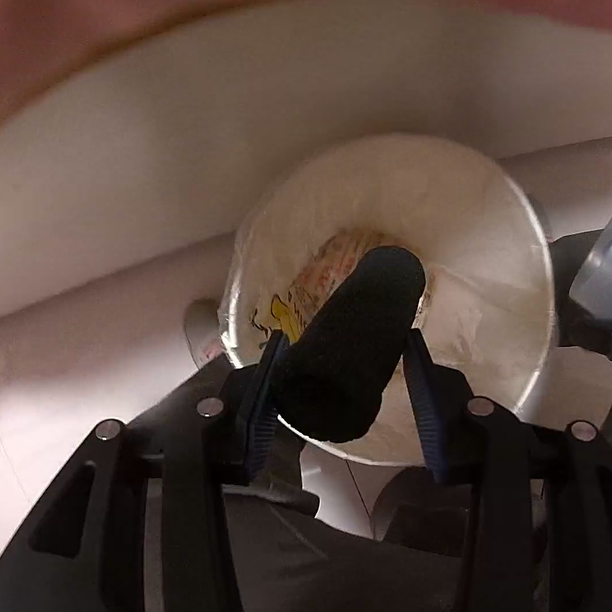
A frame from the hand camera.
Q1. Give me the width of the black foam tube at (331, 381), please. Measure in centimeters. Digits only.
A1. 2.9

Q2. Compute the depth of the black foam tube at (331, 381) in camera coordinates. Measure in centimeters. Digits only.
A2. 8.4

